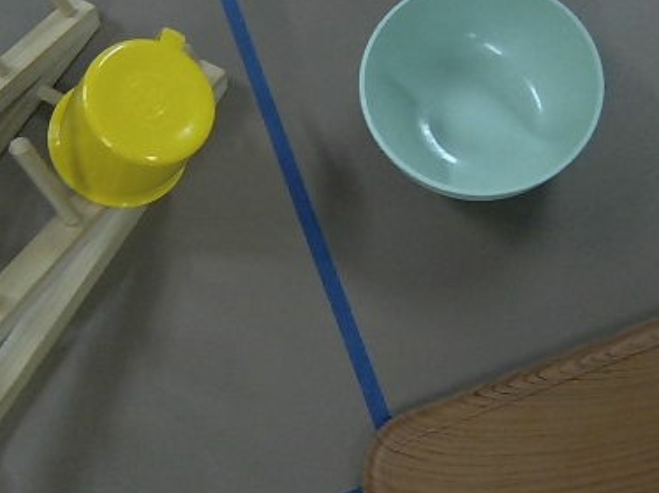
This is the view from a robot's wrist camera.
Query: Which way, right or left, should the yellow cup be pushed, as seen from the camera, to bring it to the middle of the picture?
Result: right
Query: Nudging the yellow cup so it sits further from the image's vertical centre line means moving it which way, left or right?
Result: left
